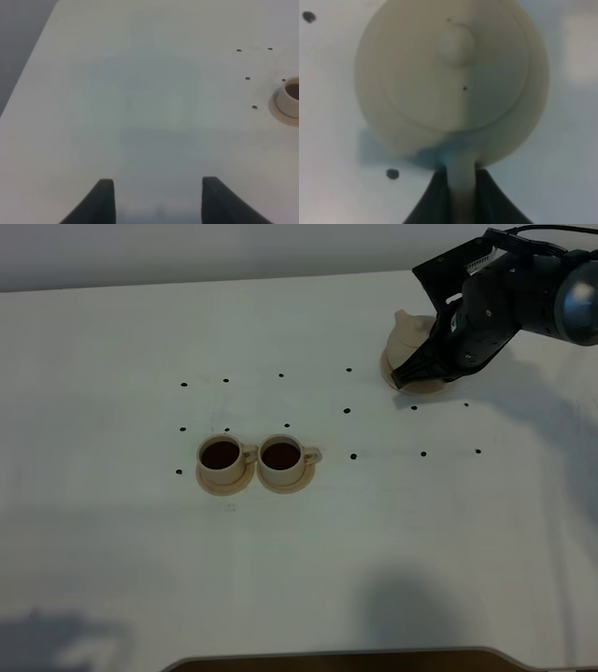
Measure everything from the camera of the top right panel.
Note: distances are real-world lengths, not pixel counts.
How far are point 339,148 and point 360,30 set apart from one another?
0.078 metres

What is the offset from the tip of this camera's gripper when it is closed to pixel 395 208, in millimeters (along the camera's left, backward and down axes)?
(38, -69, 34)

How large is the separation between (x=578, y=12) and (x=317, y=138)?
206mm

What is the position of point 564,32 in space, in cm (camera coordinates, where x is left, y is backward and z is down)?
(-8.5, -21.2, -5.9)

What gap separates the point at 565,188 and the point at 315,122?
17.8cm

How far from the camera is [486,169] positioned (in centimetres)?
19.9

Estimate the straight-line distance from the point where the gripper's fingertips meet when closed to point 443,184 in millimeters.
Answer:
19

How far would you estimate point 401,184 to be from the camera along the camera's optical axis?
19.0cm

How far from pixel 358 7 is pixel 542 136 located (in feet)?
0.505

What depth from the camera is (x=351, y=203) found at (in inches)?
7.31

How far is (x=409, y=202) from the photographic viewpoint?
0.627ft

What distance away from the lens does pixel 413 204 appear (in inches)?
7.53

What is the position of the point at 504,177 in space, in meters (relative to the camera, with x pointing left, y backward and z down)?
(-0.039, -0.201, 0.046)

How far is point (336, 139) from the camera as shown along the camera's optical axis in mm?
185

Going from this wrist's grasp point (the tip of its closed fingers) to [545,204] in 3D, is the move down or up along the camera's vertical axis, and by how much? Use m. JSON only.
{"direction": "down", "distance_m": 0.036}

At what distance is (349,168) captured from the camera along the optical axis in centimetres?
18.6

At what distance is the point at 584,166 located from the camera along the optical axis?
0.212 metres

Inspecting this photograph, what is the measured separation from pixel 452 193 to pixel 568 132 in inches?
5.46

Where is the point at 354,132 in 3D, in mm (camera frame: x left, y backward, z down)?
(62, -186, 13)

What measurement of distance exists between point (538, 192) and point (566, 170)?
2.6 centimetres

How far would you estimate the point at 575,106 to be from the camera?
21.1 centimetres

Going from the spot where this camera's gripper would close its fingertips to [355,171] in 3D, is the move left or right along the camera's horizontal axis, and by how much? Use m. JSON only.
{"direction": "left", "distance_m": 0.064}
